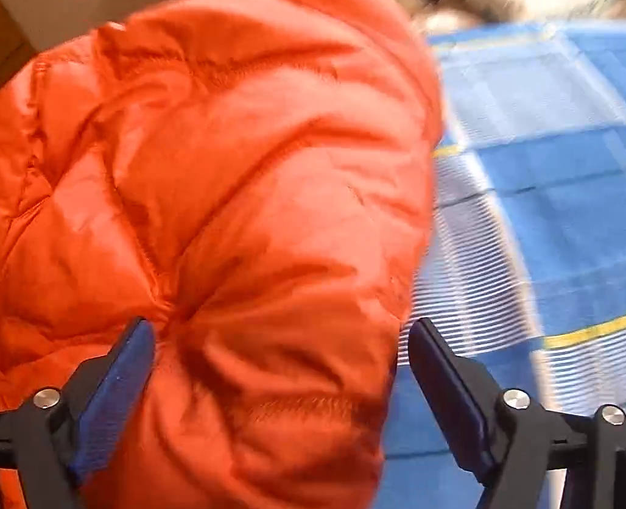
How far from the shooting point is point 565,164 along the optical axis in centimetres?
21.0

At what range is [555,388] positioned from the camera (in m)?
0.153

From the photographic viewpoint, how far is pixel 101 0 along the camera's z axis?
98.3cm

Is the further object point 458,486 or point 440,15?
point 440,15

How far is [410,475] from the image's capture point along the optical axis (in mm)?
158

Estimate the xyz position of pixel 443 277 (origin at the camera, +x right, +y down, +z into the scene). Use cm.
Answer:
(7.7, 1.4, 21.3)

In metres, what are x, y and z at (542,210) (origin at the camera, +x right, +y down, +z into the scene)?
(0.148, -0.025, 0.208)

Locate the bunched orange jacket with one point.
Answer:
(191, 195)

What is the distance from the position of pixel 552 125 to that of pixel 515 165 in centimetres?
5.2

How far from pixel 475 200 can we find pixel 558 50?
8.44 inches

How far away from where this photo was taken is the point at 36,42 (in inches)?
41.91

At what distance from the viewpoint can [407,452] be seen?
16.5 centimetres

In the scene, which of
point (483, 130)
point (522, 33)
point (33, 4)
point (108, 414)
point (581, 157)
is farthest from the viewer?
point (33, 4)

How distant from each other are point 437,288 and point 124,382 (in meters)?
0.176

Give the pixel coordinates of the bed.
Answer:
(617, 213)

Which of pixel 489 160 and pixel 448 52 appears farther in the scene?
pixel 448 52

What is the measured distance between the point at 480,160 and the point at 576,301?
12.3 cm

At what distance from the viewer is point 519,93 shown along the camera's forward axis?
25.3 centimetres

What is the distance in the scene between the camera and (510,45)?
0.964 ft
